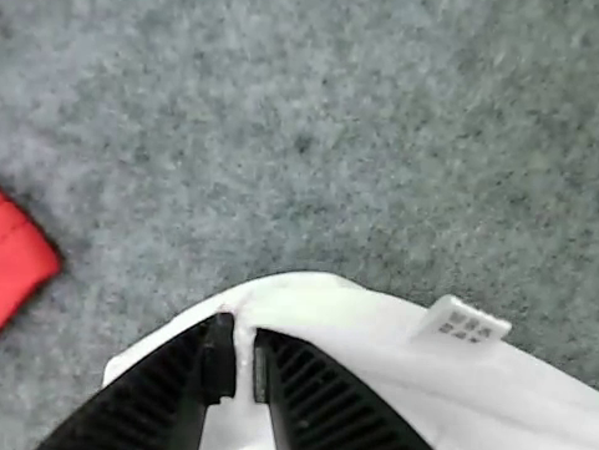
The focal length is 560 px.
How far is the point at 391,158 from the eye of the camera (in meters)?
0.12

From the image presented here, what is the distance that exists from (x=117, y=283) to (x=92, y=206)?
0.02m

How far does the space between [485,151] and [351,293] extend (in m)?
0.04

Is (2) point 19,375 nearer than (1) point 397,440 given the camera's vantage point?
No

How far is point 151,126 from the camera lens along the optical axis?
0.383ft

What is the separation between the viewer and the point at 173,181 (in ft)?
0.39

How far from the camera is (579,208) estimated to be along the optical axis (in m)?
0.13

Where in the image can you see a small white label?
(462,318)

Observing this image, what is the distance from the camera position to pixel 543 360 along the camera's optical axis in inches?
5.14

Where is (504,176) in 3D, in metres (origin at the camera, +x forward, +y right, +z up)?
(0.123, 0.043, 0.010)

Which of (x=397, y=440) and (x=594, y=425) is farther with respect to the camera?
(x=594, y=425)

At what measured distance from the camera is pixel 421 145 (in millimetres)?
121

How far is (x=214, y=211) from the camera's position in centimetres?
12.0

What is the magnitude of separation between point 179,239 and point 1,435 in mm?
62

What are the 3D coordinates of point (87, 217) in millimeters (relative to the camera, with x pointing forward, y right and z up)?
(119, -45, 2)

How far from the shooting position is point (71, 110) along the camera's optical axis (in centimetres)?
11.5

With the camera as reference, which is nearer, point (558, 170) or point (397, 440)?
point (397, 440)
